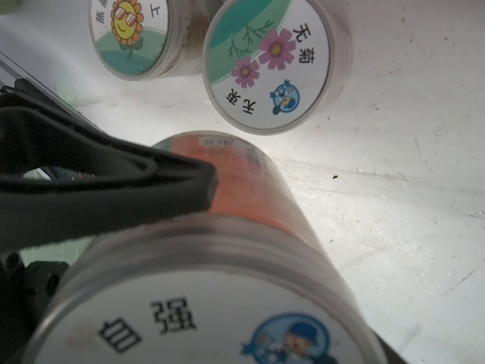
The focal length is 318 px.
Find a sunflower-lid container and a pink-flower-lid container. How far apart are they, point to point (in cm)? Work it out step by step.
Sunflower-lid container: at (127, 14), depth ≈ 23.3 cm
Pink-flower-lid container: at (267, 54), depth ≈ 18.8 cm
Gap across the image ≈ 10.1 cm
Depth gap = 23.3 - 18.8 = 4.5 cm
Total distance = √(gap across the image² + depth gap²) = √(10.1² + 4.5²) = 11.1 cm
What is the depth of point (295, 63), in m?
0.182
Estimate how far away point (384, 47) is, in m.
0.231
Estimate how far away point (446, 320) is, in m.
0.252
